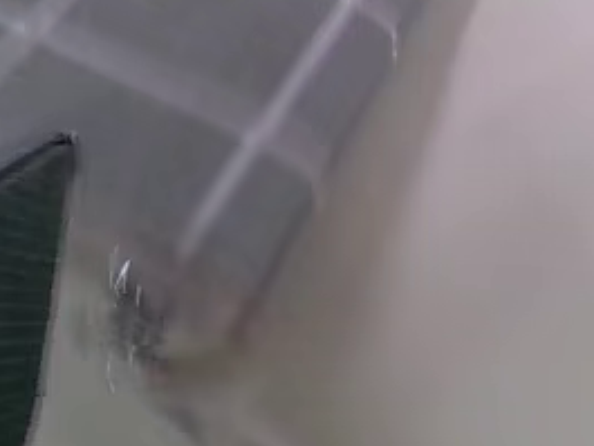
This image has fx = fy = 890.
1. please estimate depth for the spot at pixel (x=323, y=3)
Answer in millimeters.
I'd say 156 mm.
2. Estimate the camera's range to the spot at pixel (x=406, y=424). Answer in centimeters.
12.4 cm or so.
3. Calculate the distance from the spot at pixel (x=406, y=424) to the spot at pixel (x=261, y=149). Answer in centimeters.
About 4.6 cm, straight-line.
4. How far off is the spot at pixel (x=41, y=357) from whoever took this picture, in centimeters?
About 9.1 cm from the camera.
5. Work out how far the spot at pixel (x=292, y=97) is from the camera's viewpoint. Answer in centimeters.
Roughly 14.5 cm.
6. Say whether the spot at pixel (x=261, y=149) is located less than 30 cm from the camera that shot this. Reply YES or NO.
YES.
